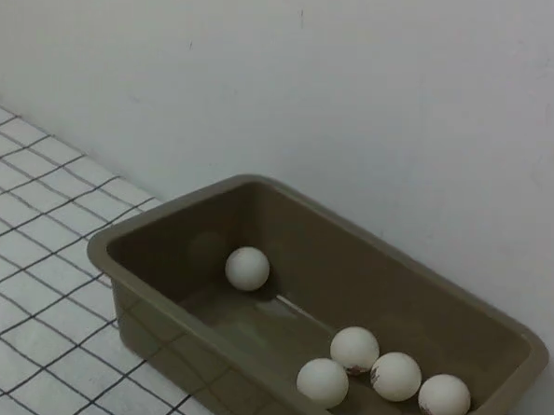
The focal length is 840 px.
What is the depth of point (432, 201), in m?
0.681
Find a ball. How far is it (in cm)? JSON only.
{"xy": [324, 383], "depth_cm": 65.9}
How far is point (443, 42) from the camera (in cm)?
62.1
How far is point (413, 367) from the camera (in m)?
0.677
